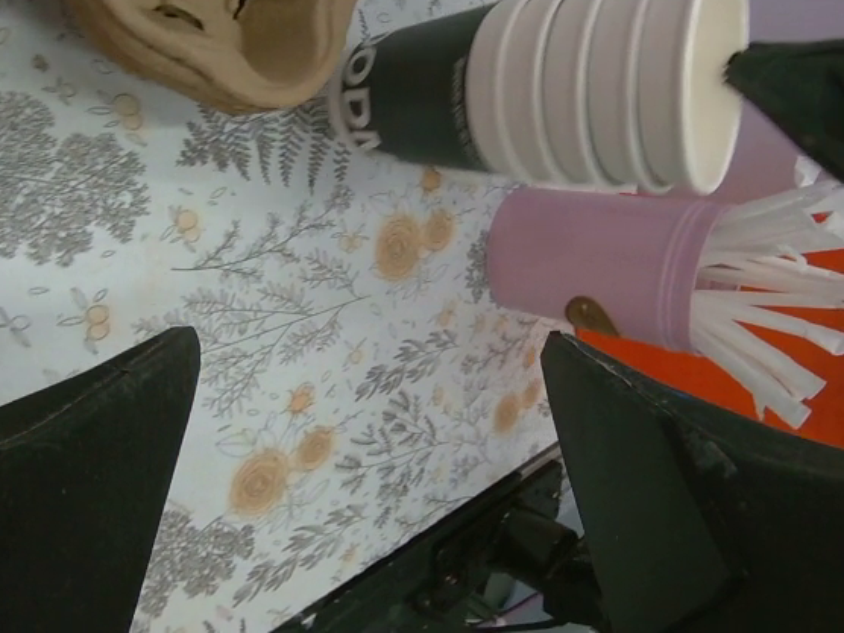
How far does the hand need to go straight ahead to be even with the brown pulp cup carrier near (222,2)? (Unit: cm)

16.7 cm

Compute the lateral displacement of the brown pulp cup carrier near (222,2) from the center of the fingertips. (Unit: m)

left 0.065 m

